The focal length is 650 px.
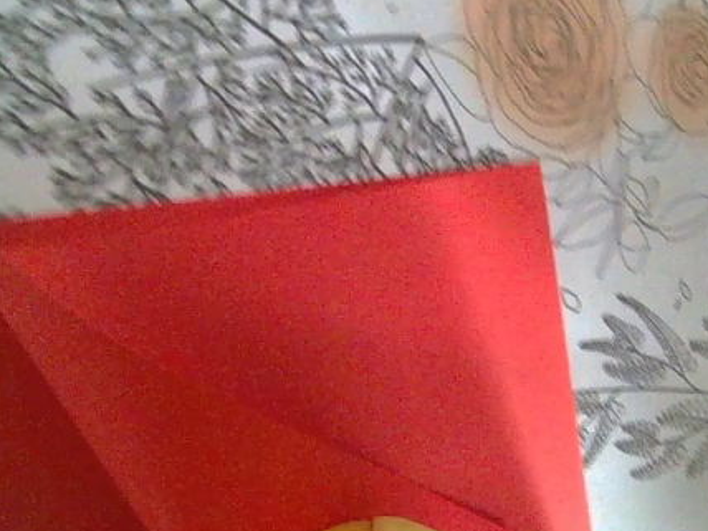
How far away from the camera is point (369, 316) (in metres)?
0.094

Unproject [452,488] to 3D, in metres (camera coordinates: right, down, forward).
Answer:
(0.016, 0.036, 0.100)

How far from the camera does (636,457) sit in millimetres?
124

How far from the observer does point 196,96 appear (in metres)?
0.085

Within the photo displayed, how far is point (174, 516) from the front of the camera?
0.256ft

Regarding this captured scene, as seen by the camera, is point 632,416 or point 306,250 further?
point 632,416

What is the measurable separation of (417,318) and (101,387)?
4.6cm

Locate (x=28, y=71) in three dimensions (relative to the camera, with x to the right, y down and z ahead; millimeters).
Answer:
(-37, -22, 75)

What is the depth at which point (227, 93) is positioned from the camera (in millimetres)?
87

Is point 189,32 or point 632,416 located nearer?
point 189,32

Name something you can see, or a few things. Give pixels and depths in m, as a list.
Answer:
- paper (258, 349): 0.085 m

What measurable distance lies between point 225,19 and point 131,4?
0.039 feet

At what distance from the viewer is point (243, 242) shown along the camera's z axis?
85 millimetres

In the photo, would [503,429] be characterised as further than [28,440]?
Yes

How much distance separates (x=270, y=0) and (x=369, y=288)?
0.137 ft

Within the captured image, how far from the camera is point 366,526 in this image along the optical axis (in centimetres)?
8.4

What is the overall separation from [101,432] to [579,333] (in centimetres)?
8.4

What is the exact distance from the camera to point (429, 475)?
0.098 m
